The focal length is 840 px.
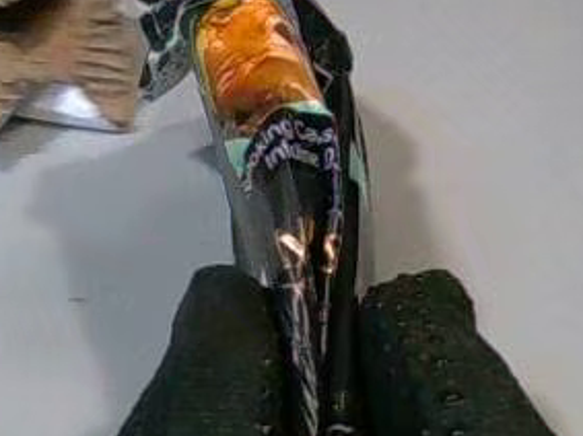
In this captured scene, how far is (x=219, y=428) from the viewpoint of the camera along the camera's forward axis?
6.8 centimetres

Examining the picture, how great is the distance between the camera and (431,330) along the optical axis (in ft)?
0.261

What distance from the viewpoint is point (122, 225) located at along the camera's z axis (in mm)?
181

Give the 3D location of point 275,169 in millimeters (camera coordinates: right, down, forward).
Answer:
(-2, -6, 101)

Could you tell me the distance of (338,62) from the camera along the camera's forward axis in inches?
5.63

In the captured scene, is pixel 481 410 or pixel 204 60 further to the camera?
pixel 204 60

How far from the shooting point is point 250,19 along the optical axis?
132 millimetres

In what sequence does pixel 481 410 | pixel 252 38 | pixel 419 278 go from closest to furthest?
1. pixel 481 410
2. pixel 419 278
3. pixel 252 38

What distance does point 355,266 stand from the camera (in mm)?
100

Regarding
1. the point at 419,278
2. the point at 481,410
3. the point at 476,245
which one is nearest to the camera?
the point at 481,410

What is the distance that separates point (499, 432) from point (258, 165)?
4.7cm

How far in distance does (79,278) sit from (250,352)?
94 mm

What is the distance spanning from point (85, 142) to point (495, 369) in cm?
16.1

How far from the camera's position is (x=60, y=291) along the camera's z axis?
0.524ft

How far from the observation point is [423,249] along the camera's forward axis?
0.170 m

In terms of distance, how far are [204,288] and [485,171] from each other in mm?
121

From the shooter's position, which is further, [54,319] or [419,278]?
[54,319]

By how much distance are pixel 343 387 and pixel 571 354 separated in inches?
2.69

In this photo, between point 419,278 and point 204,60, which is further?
point 204,60

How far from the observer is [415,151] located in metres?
0.210

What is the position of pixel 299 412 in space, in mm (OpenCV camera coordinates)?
(1, 19, 82)

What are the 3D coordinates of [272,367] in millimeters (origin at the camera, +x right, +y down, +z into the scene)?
(-2, 14, 78)

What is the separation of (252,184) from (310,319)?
21 mm
